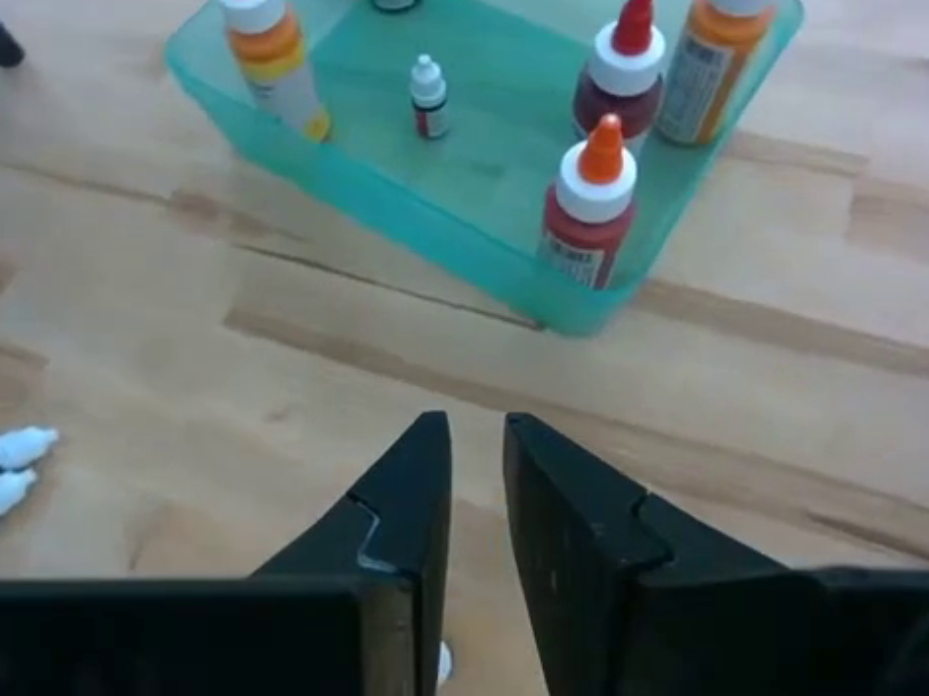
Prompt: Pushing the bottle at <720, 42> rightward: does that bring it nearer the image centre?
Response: No.

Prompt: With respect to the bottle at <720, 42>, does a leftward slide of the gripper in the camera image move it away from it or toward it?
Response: Away from it.

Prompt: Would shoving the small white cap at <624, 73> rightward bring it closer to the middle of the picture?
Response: No.

